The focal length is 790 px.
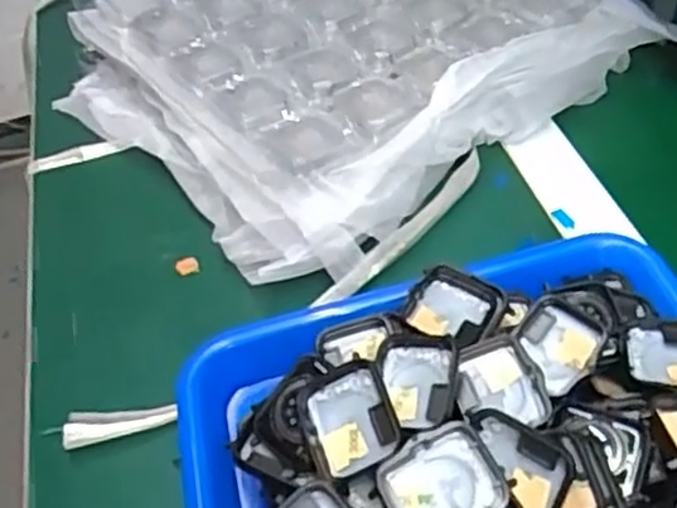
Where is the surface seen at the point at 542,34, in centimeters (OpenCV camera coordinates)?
(12.2, -13.0, 45.3)

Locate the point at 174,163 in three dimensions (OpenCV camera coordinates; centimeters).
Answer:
(-10.1, -5.7, 49.5)

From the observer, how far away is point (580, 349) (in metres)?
0.360

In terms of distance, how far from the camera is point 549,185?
531mm

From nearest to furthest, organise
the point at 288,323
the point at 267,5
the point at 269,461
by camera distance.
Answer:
the point at 269,461
the point at 288,323
the point at 267,5

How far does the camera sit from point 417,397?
0.349m

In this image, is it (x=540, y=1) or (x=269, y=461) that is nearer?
(x=269, y=461)

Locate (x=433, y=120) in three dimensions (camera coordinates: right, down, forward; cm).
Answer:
(5.2, -7.3, 42.6)

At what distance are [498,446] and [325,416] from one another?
0.072 meters

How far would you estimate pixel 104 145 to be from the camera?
0.542 metres

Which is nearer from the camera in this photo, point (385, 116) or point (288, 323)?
point (288, 323)

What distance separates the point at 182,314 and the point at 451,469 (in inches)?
7.47

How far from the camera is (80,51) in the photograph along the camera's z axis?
0.590 meters

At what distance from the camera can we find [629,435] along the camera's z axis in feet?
1.080

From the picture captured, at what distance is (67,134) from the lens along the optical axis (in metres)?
0.558

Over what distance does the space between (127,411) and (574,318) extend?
0.220m

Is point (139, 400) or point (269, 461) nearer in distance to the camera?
point (269, 461)

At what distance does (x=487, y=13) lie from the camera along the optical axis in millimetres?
508

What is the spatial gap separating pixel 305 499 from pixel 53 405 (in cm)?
15.7

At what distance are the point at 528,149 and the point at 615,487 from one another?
25.4cm

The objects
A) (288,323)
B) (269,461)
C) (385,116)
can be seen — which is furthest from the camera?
(385,116)

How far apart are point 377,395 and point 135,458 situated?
14.5 centimetres

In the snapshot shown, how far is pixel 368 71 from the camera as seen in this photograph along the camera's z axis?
1.584ft
